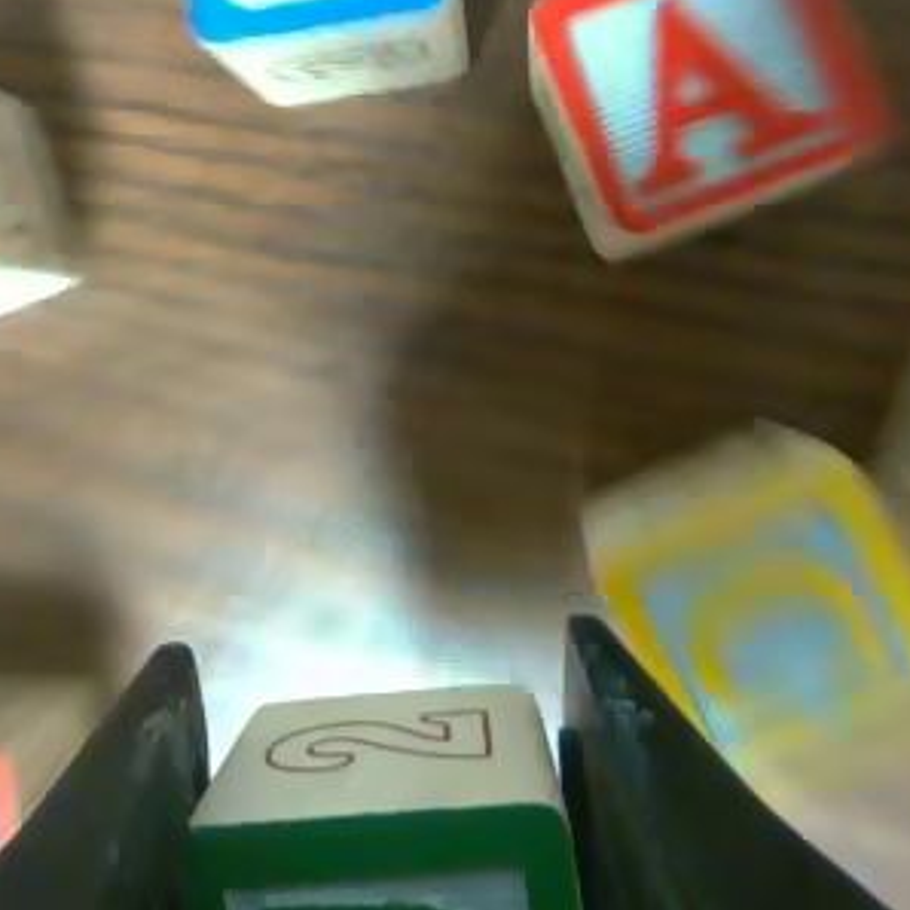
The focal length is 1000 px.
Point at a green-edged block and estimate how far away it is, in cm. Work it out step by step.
Location: (380, 807)
Edge pixels: (206, 800), (560, 800)
Size in pixels = 560 − 206 = 354 px
Real size ≈ 2.7 cm
Distance = focal length × real size ÷ size in pixels = 1000 × 2.7 ÷ 354 = 7.6 cm
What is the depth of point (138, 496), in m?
0.151
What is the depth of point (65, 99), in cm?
15.3
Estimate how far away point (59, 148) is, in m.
0.153
